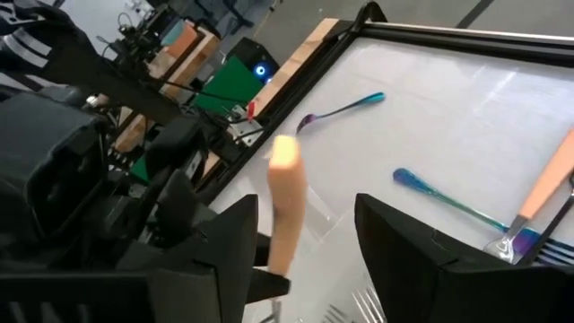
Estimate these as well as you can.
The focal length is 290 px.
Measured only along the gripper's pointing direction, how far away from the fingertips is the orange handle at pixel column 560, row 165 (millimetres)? 154
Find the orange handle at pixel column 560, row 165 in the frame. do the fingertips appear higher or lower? lower
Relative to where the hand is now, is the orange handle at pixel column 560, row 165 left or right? right
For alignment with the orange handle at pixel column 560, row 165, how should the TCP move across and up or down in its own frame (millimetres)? 243 right, then 43 down
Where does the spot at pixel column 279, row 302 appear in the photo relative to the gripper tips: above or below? below
